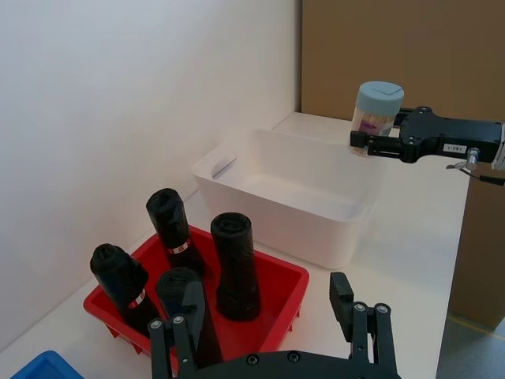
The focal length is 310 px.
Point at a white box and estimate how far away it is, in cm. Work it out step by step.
Position in the image: (305, 193)
Edge pixels: (261, 243), (303, 136)
Size in pixels = sqrt((303 - 261)**2 + (243 - 136)**2) = 115 px
Physical size ~ 21.9 cm
Depth = focal length * physical size / size in pixels = 310 * 21.9 / 115 = 59.0 cm
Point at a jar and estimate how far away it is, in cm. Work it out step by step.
Position in the image: (379, 99)
Edge pixels: (371, 134), (384, 81)
Size in pixels = sqrt((384 - 371)**2 + (134 - 81)**2) = 55 px
Physical size ~ 6.5 cm
Depth = focal length * physical size / size in pixels = 310 * 6.5 / 55 = 36.6 cm
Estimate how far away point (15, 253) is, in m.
0.400
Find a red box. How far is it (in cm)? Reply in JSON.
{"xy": [282, 280], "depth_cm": 42.2}
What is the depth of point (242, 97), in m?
0.749
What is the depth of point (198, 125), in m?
0.640
